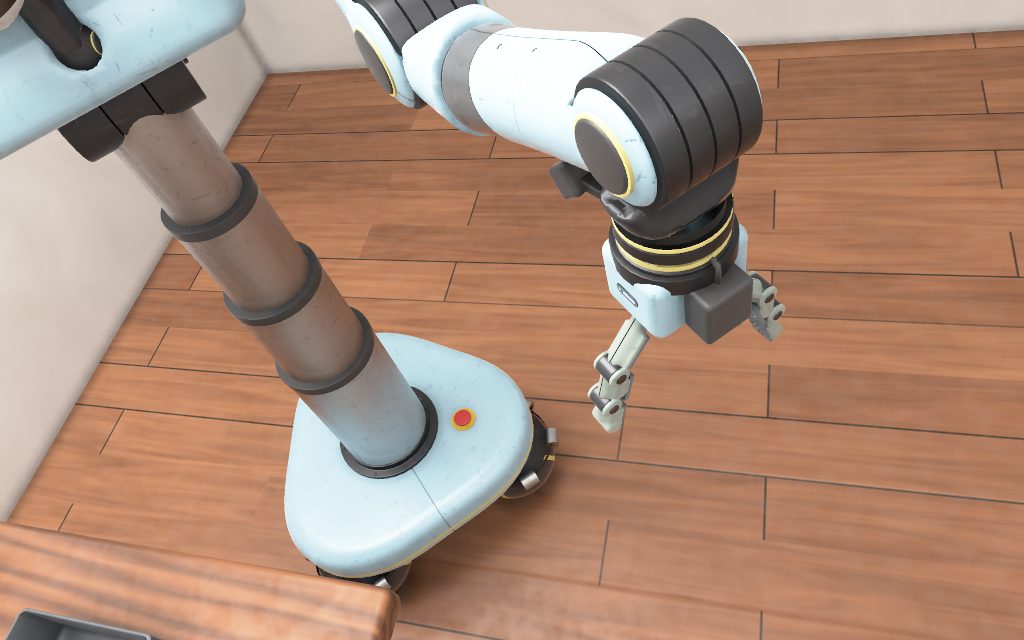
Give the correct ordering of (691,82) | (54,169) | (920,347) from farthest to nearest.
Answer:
(54,169)
(920,347)
(691,82)

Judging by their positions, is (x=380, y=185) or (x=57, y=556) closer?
(x=57, y=556)

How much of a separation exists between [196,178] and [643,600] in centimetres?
107.4

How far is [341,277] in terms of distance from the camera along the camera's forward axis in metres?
2.07

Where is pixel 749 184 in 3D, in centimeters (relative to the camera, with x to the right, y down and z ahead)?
(61.3, -34.9, 193.6)

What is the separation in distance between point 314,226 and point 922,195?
1.62m

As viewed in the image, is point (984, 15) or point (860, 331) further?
point (984, 15)

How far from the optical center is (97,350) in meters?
2.08

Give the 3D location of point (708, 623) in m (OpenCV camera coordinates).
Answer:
(0.357, 0.552, 1.365)

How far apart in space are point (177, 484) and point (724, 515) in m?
1.26

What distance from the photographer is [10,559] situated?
0.79 meters

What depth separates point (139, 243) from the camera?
7.250 ft

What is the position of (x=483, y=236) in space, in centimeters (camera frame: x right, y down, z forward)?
(-7.7, -22.7, 204.1)

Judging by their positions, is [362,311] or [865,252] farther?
[362,311]

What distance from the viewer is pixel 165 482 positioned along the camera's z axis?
5.941 feet

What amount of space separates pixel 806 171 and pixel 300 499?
144.7 centimetres

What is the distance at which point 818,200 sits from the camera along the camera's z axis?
1.86 m

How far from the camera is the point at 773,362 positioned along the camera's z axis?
1634 millimetres

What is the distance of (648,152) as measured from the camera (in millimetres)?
316

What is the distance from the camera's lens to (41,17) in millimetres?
639

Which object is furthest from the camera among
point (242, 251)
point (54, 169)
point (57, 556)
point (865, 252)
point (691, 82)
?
point (54, 169)

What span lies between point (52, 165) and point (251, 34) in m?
0.95

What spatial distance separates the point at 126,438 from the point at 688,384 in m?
1.41
